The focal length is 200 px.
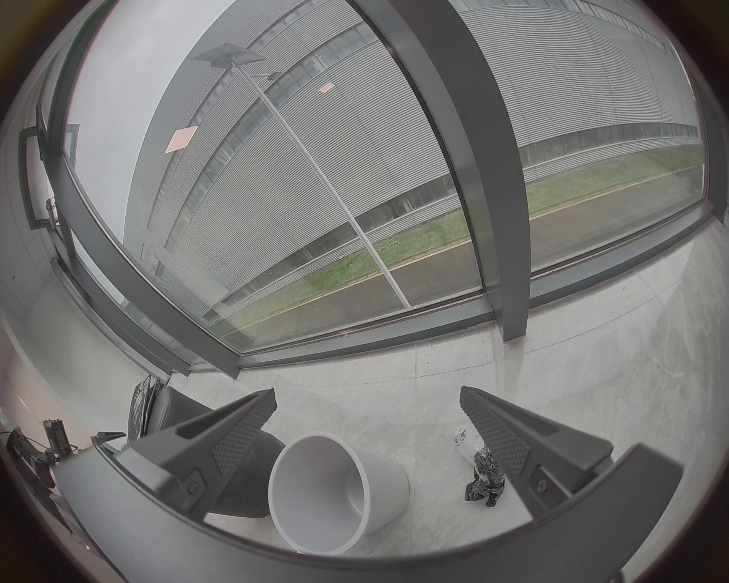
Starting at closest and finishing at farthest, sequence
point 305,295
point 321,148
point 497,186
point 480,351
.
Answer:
point 497,186
point 321,148
point 480,351
point 305,295

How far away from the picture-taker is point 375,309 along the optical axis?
652 millimetres

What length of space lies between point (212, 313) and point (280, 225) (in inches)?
27.03

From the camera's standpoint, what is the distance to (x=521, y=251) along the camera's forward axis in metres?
0.268

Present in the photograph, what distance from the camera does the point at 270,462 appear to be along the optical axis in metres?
0.434

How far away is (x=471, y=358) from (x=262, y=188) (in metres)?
0.679

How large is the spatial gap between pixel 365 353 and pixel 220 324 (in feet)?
2.536

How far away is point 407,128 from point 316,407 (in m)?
0.817

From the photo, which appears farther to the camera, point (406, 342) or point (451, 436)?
point (406, 342)

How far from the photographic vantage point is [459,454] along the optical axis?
33.2 centimetres

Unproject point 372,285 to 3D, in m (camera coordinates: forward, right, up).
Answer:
(0.579, 0.029, 0.022)

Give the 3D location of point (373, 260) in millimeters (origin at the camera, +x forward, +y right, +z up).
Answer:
(514, 29, 87)

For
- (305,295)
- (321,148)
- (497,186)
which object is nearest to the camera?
(497,186)

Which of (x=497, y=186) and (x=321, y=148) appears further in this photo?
(x=321, y=148)

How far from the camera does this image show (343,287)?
1.966ft

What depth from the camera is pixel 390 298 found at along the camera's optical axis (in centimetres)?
60.9

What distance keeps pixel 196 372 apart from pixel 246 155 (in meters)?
2.314

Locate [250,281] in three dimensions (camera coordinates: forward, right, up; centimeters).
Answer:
(63.4, -39.7, 4.4)

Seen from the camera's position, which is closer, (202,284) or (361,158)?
(361,158)

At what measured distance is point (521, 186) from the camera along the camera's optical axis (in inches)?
8.03

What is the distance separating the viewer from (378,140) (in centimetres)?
31.2

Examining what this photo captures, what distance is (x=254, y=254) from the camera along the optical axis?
1.800 ft

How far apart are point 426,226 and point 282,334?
0.743m
